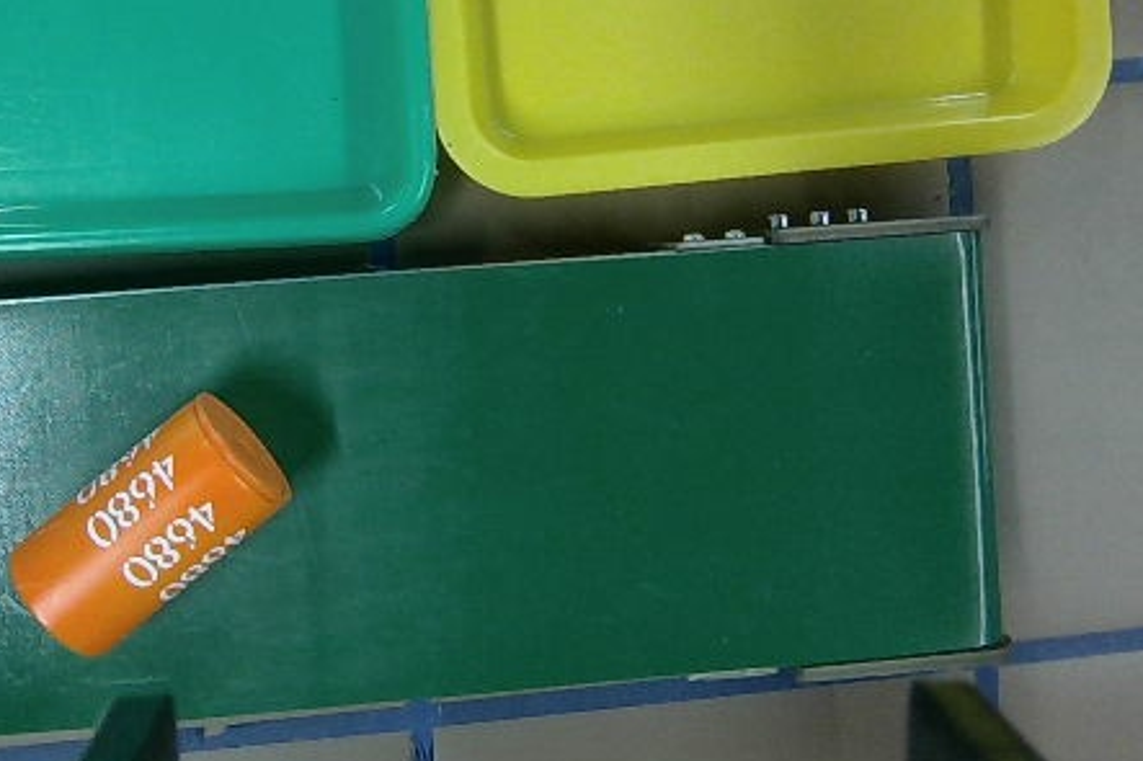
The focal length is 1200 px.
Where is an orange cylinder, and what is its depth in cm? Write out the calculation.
Position in the image: (187, 496)
Endpoints: (39, 617), (257, 436)
Apparent size = √((257 - 39)² + (617 - 436)²) = 283 px
Real size ≈ 8.9 cm
Distance = focal length × real size / apparent size = 1200 × 8.9 / 283 = 37.7 cm
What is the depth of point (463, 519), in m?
0.415
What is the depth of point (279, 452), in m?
0.410
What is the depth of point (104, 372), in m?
0.406
